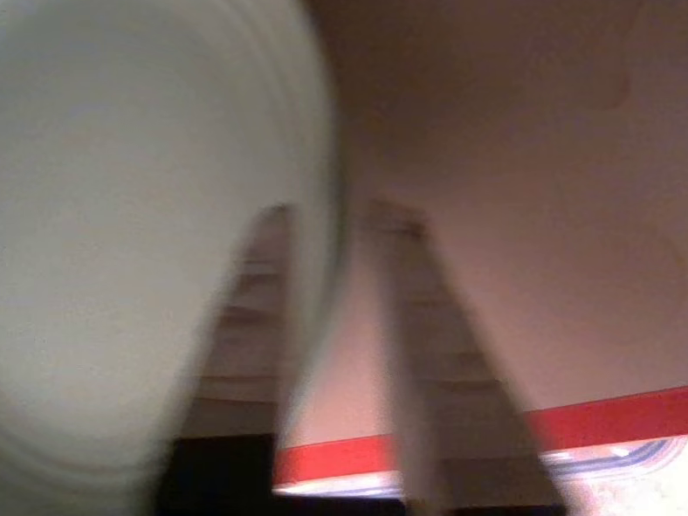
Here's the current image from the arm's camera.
- In this picture, how far from the camera is the spot at column 526, row 204 (mm)? Return JSON.
- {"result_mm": 135}
- Measure how far the dish seen at column 58, row 236 and the spot at column 52, row 5 are from each other. Give it in mm. Return JSON.
- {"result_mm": 74}
- Report the depth value at the dish seen at column 58, row 236. Give it in mm. Return JSON.
- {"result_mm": 177}
- From the viewpoint of this shot, is the spot at column 408, row 147 under 78 millimeters away? Return JSON.
- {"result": false}
